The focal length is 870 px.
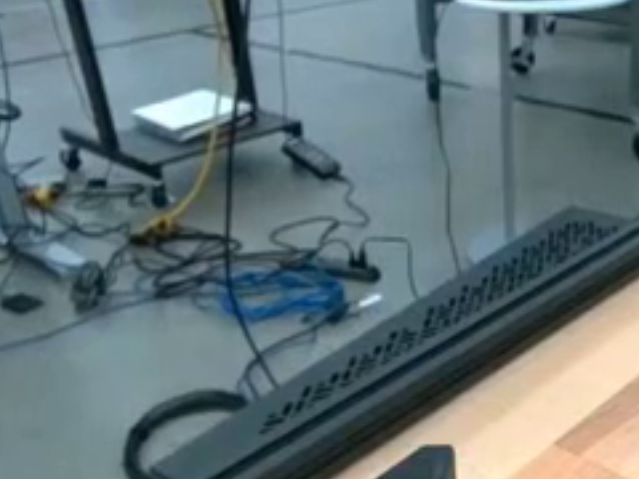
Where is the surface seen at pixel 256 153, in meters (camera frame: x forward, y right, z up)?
(3.160, -0.195, 0.290)

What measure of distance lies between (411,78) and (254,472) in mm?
3664

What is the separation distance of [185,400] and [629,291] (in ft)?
4.688

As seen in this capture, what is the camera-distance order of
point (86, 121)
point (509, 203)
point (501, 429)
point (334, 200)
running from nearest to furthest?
1. point (501, 429)
2. point (509, 203)
3. point (334, 200)
4. point (86, 121)

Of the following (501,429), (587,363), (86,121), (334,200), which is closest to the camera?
(501,429)

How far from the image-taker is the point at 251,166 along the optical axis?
3020mm

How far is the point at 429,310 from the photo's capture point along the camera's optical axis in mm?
812

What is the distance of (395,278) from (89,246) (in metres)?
0.909

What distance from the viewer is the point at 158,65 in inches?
147.80

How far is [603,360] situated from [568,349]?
18 mm

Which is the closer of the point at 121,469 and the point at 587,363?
the point at 587,363

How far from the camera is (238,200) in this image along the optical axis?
2755mm

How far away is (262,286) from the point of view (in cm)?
219.6

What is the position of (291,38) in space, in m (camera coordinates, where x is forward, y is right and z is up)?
(4.514, -0.105, 0.976)

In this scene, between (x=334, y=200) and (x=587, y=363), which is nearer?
(x=587, y=363)

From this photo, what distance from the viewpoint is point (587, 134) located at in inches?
119.35

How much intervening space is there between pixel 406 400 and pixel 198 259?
6.773 ft

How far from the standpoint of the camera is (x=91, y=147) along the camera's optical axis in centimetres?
300.7

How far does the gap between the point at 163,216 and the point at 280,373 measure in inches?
36.18

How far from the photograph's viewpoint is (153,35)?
4196 mm

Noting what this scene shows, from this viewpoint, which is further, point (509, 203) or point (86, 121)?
point (86, 121)

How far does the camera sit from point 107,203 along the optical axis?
2.843 meters

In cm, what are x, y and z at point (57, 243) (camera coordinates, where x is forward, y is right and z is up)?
(259.3, -69.3, -2.3)
